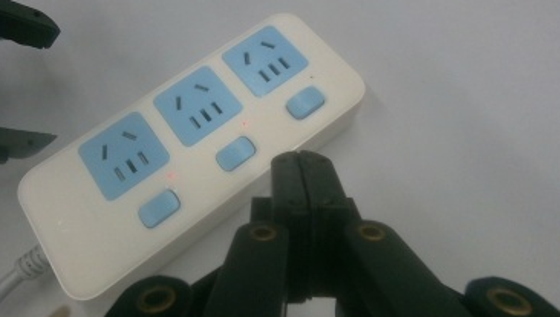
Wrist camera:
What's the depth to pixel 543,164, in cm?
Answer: 18.6
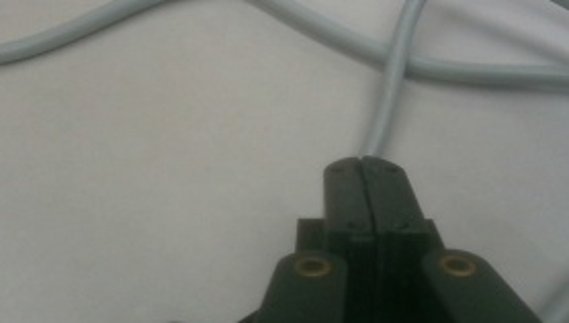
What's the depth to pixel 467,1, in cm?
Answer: 17.3
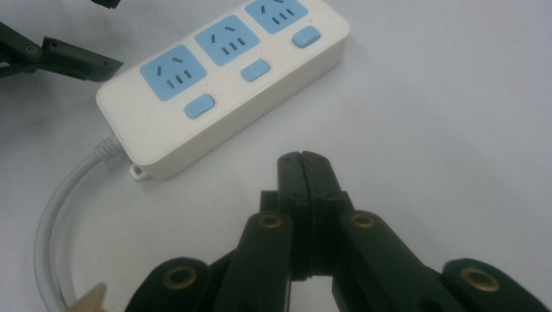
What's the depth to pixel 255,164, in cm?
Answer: 18.9
